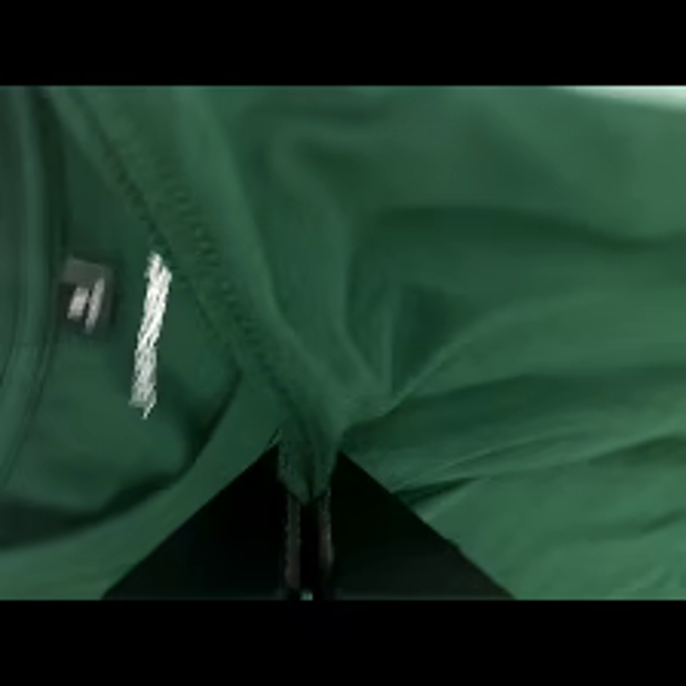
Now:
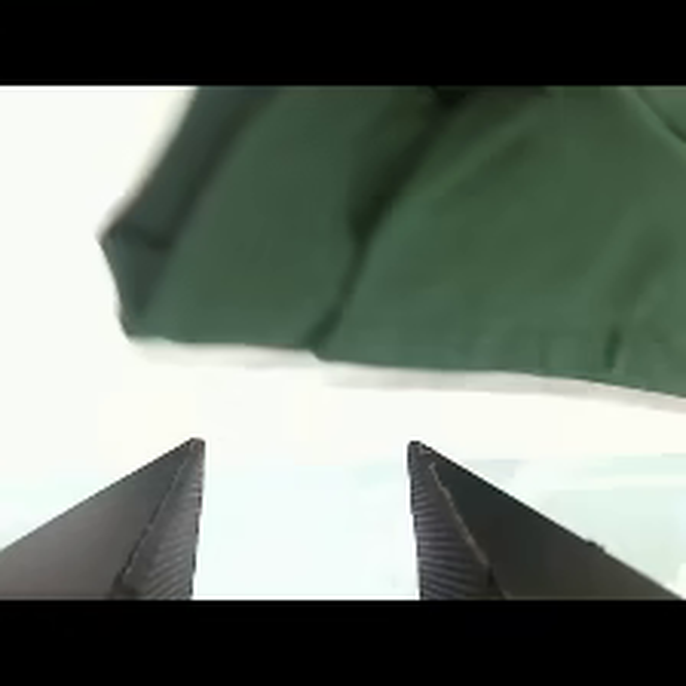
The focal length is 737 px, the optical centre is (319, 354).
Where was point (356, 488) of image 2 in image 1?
out of view
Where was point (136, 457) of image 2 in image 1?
out of view
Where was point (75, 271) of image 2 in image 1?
out of view
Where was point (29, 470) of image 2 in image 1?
out of view
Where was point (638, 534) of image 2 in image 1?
out of view
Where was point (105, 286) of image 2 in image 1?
out of view
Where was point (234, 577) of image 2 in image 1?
out of view
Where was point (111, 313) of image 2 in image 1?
out of view
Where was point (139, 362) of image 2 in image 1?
out of view
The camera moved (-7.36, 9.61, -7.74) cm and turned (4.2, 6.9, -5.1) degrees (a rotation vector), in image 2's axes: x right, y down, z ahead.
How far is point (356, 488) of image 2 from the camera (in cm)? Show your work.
In image 1: out of view, so can't triangulate
Depth by eye ~ 36.0 cm
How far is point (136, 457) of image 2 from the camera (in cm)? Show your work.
In image 1: out of view, so can't triangulate
Depth by eye ~ 30.0 cm
